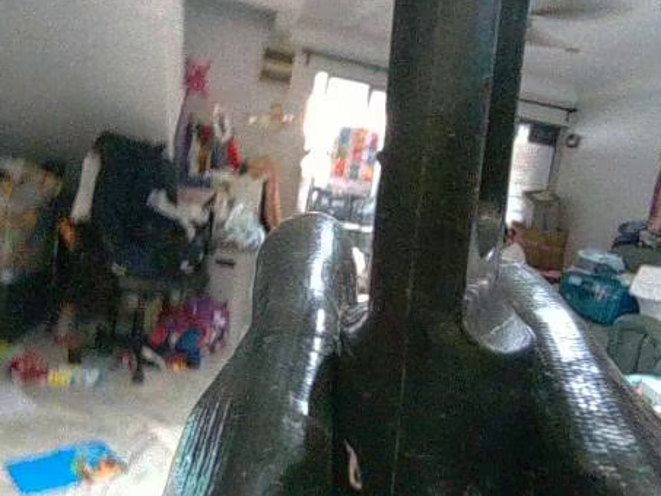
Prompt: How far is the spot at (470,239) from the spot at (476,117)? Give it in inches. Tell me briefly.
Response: Roughly 0.5 inches in a straight line.

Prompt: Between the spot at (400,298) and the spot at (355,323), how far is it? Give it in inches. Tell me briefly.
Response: About 0.3 inches apart.

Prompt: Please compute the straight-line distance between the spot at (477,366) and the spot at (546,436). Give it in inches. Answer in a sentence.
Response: I'd say 0.4 inches.

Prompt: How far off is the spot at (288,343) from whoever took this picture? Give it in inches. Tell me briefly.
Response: Estimated at 2.6 inches.

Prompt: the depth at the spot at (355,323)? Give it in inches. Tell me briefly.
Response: Close to 2.6 inches.

